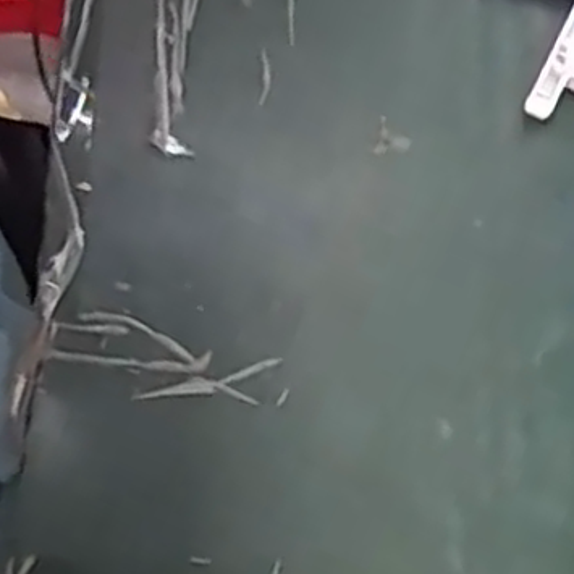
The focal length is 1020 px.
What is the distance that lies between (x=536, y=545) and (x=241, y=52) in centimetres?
20.9

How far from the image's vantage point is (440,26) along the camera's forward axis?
392 millimetres

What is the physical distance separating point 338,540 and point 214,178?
0.136 meters

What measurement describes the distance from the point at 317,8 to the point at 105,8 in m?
0.080

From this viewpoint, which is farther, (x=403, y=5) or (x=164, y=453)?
(x=403, y=5)

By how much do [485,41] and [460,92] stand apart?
2.5cm

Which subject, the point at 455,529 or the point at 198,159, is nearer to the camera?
the point at 455,529

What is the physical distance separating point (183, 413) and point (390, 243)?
0.095 meters

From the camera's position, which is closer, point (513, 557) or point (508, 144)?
point (513, 557)

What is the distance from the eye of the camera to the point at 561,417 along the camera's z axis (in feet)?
1.139

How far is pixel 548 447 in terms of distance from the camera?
344 mm

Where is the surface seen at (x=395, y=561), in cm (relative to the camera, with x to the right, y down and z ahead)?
(3.6, 9.1, 33.4)

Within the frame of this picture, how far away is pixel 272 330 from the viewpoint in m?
0.357

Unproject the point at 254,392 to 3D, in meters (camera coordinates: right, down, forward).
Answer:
(-0.011, 0.036, 0.352)

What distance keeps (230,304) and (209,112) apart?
75 mm

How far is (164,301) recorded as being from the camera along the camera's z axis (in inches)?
14.19

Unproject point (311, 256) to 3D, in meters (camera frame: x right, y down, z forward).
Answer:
(0.009, -0.011, 0.364)

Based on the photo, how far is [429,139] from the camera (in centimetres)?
37.8

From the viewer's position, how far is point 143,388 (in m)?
0.353

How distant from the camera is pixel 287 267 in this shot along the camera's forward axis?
36.3 centimetres

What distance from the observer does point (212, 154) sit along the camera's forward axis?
0.378m
